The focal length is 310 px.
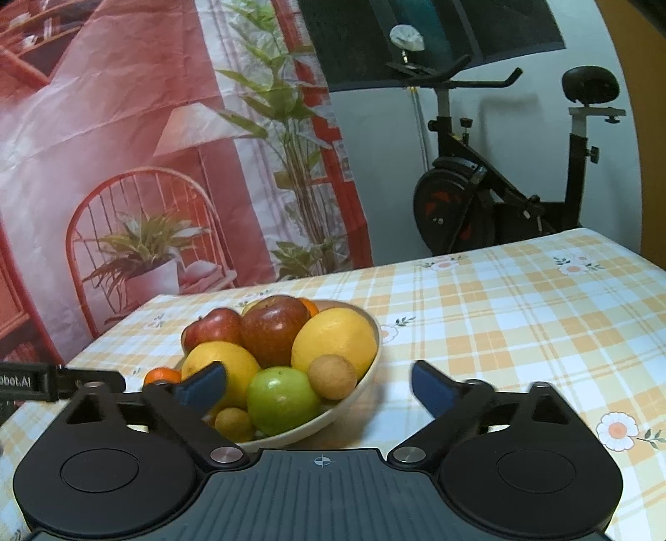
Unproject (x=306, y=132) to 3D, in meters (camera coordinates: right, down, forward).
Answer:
(-0.039, -0.494, 0.885)

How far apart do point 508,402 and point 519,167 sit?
1414 mm

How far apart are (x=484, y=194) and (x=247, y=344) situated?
3.754 ft

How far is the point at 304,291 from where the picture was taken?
1.451 feet

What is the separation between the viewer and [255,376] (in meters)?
0.197

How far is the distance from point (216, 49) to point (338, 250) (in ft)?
2.483

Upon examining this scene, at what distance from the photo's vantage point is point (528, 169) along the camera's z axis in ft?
3.380

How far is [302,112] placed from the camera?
865 mm

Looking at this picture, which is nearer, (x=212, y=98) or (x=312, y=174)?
(x=212, y=98)

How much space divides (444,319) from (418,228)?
1308 millimetres

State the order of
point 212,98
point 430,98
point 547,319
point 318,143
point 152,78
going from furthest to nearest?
point 430,98
point 318,143
point 212,98
point 152,78
point 547,319

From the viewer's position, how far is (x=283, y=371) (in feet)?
0.631

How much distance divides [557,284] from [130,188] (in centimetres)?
82.5

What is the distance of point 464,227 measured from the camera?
1.195m

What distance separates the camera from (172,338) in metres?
0.411

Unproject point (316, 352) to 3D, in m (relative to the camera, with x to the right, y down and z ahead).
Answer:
(-0.002, 0.041, 0.204)

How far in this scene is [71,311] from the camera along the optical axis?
0.570m

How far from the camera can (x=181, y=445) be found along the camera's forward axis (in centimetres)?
6.2

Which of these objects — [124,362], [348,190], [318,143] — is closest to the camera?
[124,362]

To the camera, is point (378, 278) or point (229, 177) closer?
point (378, 278)

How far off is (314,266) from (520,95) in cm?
112.7

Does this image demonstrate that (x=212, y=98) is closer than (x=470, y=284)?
No

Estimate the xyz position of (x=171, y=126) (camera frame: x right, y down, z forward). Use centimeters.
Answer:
(-37.3, -41.6, 64.5)
